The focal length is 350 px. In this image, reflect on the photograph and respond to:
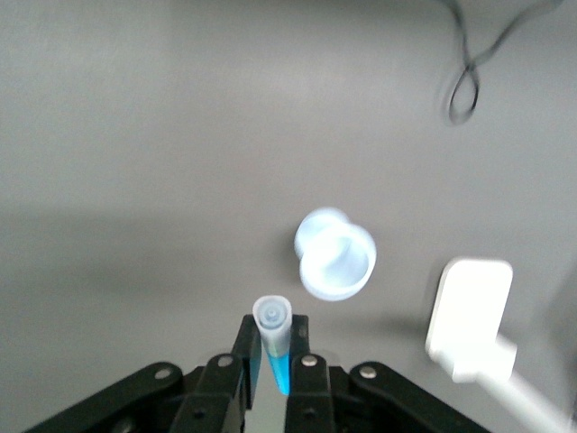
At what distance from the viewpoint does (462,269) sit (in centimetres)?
55.4

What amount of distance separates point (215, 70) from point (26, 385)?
52.9cm

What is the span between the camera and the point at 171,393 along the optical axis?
0.352 ft

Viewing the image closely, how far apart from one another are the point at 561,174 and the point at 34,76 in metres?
0.76

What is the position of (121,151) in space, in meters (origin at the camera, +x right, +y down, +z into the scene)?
(-0.219, -0.086, 0.449)

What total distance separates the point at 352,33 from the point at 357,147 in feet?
0.48

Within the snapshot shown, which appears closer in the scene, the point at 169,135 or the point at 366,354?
the point at 169,135

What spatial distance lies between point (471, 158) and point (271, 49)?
0.33m

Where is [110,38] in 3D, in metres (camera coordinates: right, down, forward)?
(-0.217, -0.216, 0.415)

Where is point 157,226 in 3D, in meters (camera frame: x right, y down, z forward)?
(-0.184, 0.012, 0.480)

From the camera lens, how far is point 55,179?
17.57 inches

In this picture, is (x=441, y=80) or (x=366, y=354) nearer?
(x=441, y=80)

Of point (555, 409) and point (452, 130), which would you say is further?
point (555, 409)

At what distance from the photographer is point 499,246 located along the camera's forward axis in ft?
1.86

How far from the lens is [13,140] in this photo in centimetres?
42.8

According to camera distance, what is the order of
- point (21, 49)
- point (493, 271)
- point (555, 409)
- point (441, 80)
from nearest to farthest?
1. point (21, 49)
2. point (441, 80)
3. point (493, 271)
4. point (555, 409)

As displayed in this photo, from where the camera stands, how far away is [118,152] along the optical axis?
1.471 feet

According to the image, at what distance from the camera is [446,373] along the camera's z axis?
24.31 inches

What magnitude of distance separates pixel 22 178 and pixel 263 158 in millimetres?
309

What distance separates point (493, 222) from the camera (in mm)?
554

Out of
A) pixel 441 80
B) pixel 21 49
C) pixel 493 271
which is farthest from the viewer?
pixel 493 271

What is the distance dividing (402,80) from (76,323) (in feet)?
1.89

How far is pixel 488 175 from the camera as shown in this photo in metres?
0.53
